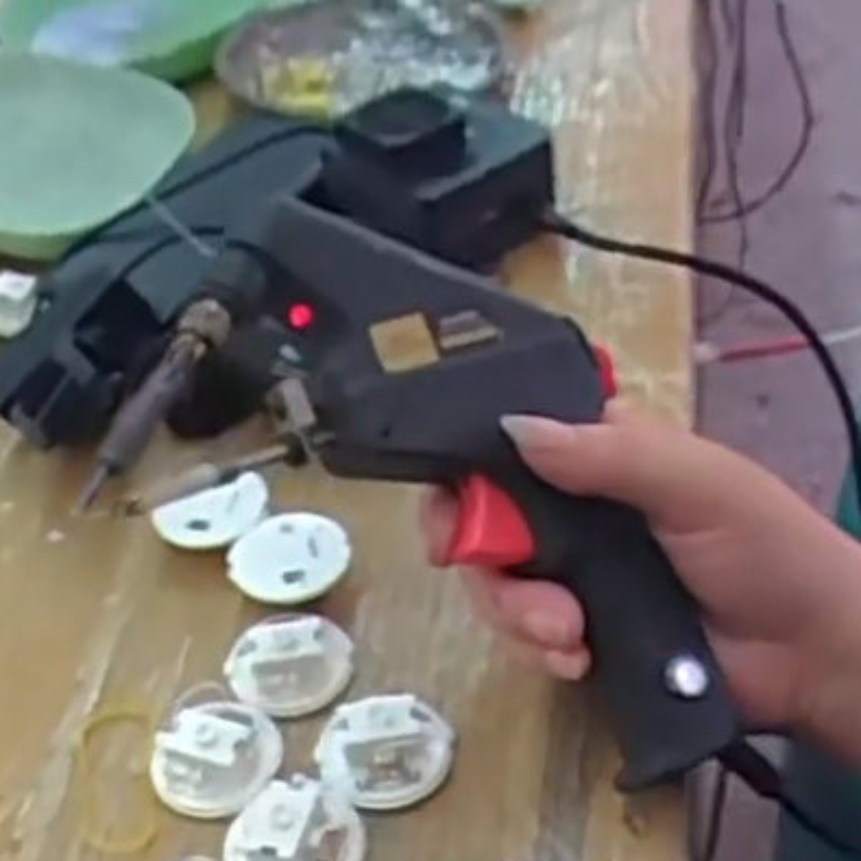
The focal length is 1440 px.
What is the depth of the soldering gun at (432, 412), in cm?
38.7
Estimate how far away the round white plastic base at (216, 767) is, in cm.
42.1
